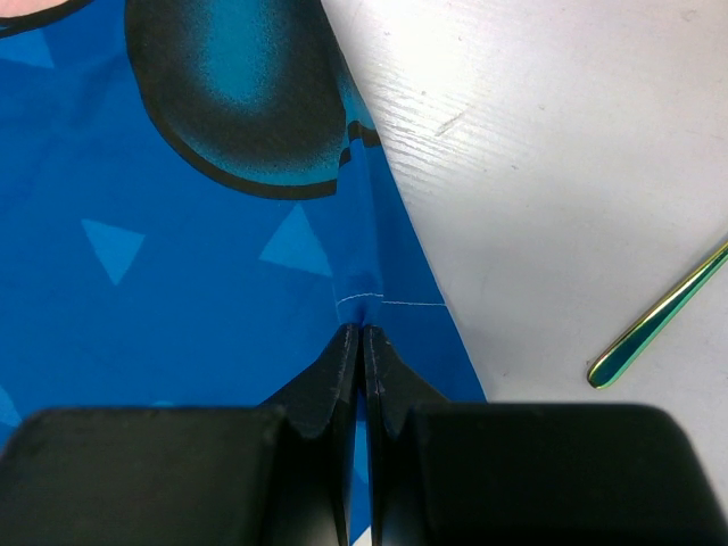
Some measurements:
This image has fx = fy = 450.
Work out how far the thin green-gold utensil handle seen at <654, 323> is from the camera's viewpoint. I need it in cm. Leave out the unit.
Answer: 18.8
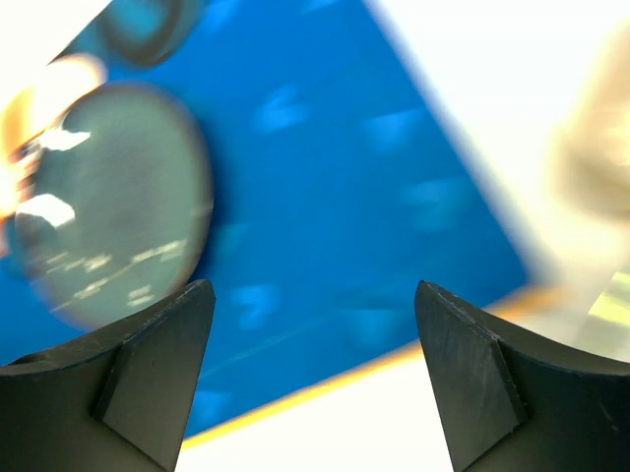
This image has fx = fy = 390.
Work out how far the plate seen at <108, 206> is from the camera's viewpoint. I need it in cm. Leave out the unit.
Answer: 35.9
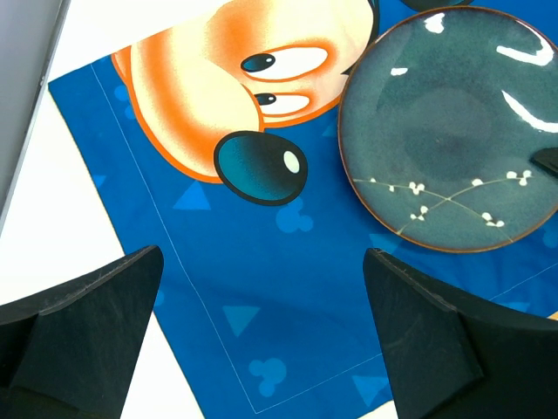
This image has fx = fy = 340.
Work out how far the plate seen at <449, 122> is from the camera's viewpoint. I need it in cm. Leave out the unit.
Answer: 31.1
